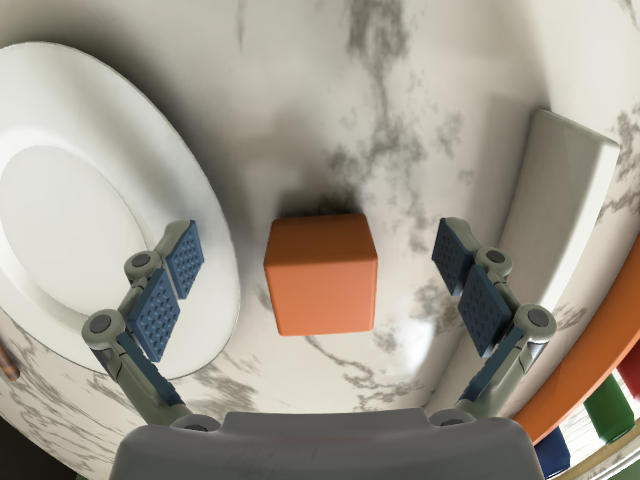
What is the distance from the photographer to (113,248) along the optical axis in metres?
0.171

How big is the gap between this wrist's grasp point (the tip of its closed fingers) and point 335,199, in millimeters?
31

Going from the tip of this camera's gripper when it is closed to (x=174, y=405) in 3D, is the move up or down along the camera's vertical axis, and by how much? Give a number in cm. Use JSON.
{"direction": "down", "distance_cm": 4.2}

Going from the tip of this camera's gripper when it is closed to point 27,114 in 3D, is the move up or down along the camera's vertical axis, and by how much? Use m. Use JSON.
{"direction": "up", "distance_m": 0.064}

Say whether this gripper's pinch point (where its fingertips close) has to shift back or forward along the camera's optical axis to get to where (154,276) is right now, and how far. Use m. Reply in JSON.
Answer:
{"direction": "back", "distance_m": 0.040}

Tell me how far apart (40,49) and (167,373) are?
0.756ft

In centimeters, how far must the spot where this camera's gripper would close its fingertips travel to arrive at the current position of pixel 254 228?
4.7

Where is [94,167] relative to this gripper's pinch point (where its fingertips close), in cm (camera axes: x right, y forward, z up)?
(-11.9, -0.2, 3.8)

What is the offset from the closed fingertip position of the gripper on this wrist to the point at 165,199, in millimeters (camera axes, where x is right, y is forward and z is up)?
(-72, -1, 18)

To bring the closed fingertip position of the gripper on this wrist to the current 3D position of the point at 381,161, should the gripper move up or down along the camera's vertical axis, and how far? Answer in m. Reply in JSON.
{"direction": "up", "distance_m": 0.037}

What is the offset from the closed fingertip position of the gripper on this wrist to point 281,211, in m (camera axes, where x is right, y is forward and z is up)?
(-0.019, 0.026, 0.014)

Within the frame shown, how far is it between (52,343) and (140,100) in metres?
0.243

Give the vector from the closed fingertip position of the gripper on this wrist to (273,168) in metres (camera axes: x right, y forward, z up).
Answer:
(-0.022, 0.013, 0.034)

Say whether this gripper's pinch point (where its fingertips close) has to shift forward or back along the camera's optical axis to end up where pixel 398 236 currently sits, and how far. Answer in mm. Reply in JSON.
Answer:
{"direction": "forward", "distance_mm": 36}

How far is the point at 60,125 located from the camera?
0.376 feet

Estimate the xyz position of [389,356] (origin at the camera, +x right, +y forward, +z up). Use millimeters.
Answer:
(55, 238, -92)

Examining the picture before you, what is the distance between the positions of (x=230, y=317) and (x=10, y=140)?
0.175m

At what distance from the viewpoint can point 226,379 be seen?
255mm

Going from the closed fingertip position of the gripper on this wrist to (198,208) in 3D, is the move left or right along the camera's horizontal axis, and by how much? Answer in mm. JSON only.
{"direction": "left", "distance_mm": 55}

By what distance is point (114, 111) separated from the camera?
0.113 m
